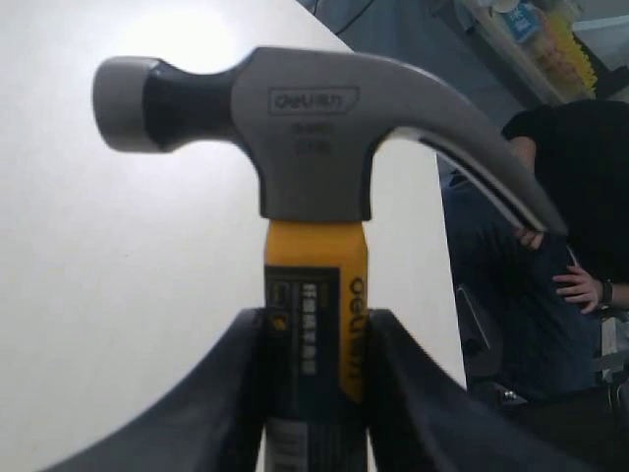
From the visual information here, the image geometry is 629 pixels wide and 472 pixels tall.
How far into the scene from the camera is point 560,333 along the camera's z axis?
1155 millimetres

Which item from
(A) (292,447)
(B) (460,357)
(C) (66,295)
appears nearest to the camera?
(A) (292,447)

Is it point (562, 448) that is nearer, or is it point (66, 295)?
point (66, 295)

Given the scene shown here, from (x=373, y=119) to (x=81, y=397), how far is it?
8.24 inches

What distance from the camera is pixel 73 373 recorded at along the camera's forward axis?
9.14 inches

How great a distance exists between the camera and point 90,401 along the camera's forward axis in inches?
9.10

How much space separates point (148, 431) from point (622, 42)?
7.606 feet

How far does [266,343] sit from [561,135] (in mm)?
1423

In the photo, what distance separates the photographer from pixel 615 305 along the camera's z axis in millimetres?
1290

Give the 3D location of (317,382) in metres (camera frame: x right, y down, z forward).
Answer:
(0.001, 0.035, 0.100)

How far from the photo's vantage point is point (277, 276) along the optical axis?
10.0 cm

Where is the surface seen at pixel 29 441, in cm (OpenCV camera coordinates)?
(-12.1, 9.7, 20.8)

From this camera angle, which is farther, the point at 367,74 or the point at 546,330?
the point at 546,330

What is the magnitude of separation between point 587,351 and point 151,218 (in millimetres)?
1215

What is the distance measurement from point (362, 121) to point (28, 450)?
8.19 inches

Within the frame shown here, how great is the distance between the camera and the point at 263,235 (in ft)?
1.18

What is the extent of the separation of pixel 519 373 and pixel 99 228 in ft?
3.87

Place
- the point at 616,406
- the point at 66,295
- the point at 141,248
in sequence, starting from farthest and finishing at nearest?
the point at 616,406, the point at 141,248, the point at 66,295

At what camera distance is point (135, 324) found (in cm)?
26.3

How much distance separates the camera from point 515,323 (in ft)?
4.04

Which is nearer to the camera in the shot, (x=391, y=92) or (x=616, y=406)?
(x=391, y=92)

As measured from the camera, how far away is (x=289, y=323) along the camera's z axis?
100 millimetres

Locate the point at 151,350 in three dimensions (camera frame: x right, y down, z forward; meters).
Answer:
(-0.087, 0.074, 0.262)
